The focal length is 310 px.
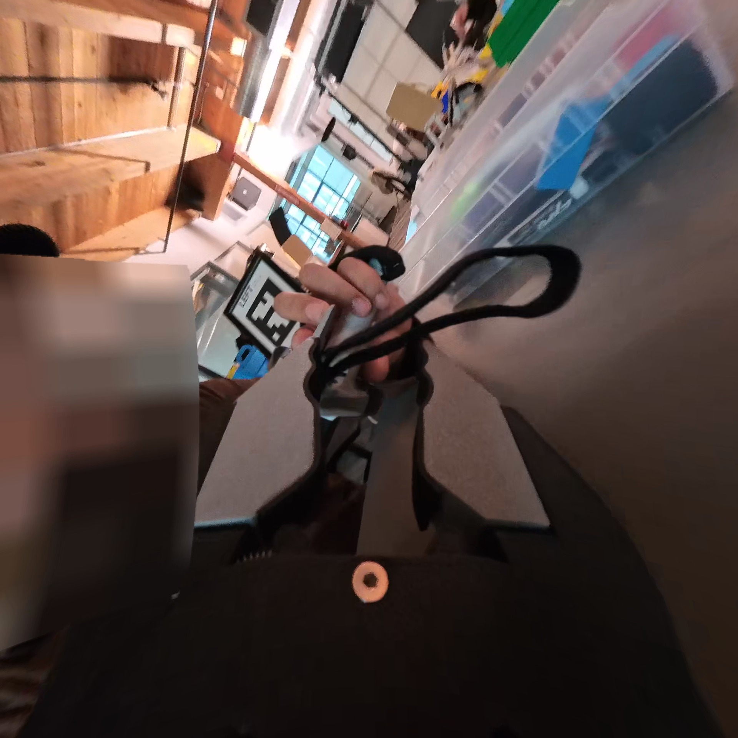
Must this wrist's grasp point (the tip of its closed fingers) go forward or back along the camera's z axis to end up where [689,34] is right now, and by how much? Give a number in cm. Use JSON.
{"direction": "forward", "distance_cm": 4.0}

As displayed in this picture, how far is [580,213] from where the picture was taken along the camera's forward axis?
0.276 meters

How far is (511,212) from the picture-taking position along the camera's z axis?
29.5cm

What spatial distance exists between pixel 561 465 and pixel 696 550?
0.308 ft

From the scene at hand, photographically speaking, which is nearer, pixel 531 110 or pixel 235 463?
pixel 235 463

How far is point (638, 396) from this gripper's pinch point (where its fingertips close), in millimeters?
141

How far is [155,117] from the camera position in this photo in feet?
12.119

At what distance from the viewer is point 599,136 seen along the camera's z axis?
23.9 cm

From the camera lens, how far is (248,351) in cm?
209.5

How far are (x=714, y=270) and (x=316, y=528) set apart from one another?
0.459m

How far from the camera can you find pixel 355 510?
47.8 centimetres

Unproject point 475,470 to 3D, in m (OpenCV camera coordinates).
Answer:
(0.025, 0.024, 0.073)

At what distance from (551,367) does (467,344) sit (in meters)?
0.113

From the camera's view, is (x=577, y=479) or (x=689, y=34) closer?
(x=577, y=479)

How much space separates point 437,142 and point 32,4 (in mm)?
2565

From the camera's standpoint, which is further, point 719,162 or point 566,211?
point 566,211

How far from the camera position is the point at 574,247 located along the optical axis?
0.259m

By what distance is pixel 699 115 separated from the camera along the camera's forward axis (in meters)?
0.220

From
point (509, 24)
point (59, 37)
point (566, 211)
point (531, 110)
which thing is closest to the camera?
point (531, 110)

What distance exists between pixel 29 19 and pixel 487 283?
330.3 centimetres

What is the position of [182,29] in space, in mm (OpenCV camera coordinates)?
(-1725, -3146, 2868)

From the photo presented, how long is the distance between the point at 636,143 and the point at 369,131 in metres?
1.560

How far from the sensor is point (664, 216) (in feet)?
0.660

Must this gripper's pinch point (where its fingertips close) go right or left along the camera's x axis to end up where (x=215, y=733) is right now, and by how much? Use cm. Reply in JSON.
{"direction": "left", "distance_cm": 1.8}

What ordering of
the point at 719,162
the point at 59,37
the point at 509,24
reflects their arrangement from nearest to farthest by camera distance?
the point at 719,162
the point at 509,24
the point at 59,37

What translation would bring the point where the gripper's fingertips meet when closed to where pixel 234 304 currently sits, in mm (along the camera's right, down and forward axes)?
(-411, -183, 797)

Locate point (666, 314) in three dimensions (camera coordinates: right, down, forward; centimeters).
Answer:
(16.1, -2.9, 16.7)
